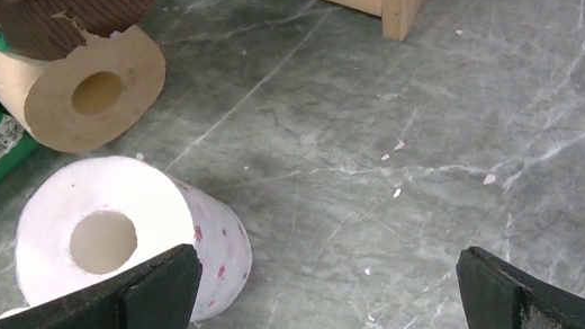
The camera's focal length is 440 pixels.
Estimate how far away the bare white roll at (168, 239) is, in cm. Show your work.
Real size: about 14.9 cm
Endpoints: (18, 225), (250, 247)
Size in pixels = sqrt((250 - 18)^2 + (247 - 225)^2) = 233 px
Depth = focal length * real size / size in pixels = 440 * 14.9 / 233 = 28.1 cm
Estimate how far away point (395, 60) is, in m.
0.384
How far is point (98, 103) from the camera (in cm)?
35.6
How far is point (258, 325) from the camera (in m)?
0.350
